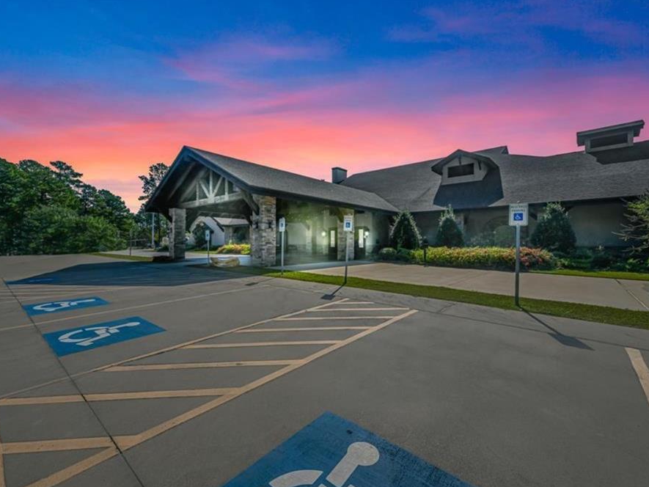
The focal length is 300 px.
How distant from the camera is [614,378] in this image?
3991 millimetres

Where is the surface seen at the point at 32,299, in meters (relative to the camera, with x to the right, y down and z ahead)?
(-8.46, 1.63, 8.21)

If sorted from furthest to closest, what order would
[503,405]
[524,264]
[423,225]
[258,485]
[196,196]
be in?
1. [423,225]
2. [196,196]
3. [524,264]
4. [503,405]
5. [258,485]

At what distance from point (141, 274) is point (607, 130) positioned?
31.9 meters

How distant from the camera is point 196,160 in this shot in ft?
57.8

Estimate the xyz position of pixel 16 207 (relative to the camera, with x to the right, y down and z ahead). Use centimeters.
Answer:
(-4532, -520, 4159)

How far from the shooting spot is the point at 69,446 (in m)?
2.49

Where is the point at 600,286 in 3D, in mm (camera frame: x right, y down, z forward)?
(9725, 1525, 10973)

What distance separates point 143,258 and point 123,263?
4496 mm

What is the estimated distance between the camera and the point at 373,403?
3.31 meters

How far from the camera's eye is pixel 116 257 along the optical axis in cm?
2431

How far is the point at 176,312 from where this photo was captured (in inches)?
275

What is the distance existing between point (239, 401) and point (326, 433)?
1093 millimetres

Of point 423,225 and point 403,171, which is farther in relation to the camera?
point 403,171

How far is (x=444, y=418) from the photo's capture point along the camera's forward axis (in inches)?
120

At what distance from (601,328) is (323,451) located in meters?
6.54

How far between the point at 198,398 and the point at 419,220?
80.1ft

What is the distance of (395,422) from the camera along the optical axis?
2.98m

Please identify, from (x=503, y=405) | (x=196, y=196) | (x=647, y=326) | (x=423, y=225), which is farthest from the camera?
(x=423, y=225)

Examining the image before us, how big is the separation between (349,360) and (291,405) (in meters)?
1.42

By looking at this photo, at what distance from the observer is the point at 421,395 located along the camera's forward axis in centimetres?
349

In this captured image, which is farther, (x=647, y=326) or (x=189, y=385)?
(x=647, y=326)

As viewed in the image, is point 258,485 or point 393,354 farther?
point 393,354
